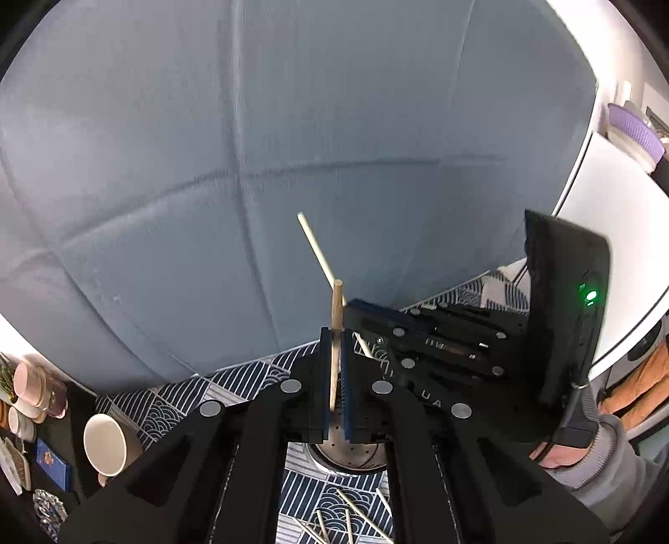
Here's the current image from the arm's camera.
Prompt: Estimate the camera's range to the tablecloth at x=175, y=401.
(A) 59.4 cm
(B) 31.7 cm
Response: B

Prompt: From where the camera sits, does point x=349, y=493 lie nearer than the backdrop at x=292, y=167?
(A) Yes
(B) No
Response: B

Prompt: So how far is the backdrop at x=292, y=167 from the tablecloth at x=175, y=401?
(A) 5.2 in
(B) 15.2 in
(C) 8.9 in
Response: B

